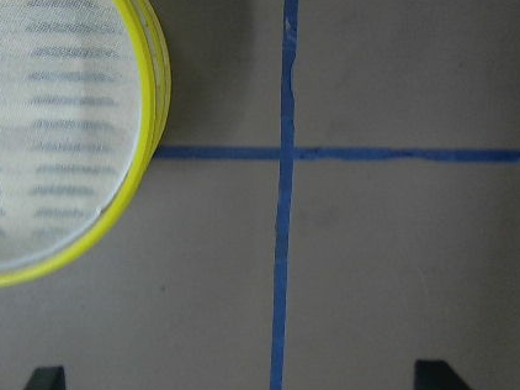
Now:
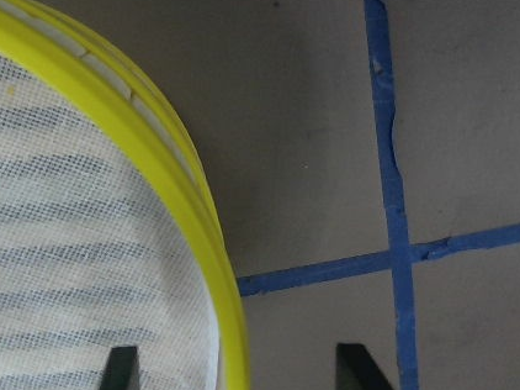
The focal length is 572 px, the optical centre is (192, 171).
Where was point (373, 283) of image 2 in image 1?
[266, 168]
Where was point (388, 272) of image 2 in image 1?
[277, 162]
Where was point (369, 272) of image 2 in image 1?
[264, 159]
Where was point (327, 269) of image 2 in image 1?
[238, 152]
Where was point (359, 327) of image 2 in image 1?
[253, 196]
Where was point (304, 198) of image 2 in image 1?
[230, 101]
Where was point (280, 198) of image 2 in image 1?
[215, 98]
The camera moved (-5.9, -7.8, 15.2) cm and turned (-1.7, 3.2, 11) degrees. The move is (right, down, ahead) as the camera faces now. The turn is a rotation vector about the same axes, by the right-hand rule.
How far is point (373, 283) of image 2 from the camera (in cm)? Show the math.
Same point in image 1: (266, 168)
Lens distortion: small
With the camera's turn undone = (266, 168) rotated by (1.7, -3.2, -11) degrees = (230, 140)
Disparity in x = 230 - 373 = -143 px
Pixels from centre = 230 - 192 = 38 px
Depth = (focal length * move right - pixels from centre * move ahead) / disparity = (572 * (-5.9) - 38 * 15.2) / (-143) = (-3374.8 - 577.6) / (-143) = -3952.4 / (-143) = 27.6 cm
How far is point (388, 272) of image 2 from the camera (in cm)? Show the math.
Same point in image 1: (277, 162)
Lens distortion: small
With the camera's turn undone = (277, 162) rotated by (1.7, -3.2, -11) degrees = (240, 132)
Disparity in x = 240 - 388 = -148 px
Pixels from centre = 240 - 192 = 48 px
Depth = (focal length * move right - pixels from centre * move ahead) / disparity = (572 * (-5.9) - 48 * 15.2) / (-148) = (-3374.8 - 729.6) / (-148) = -4104.4 / (-148) = 27.7 cm
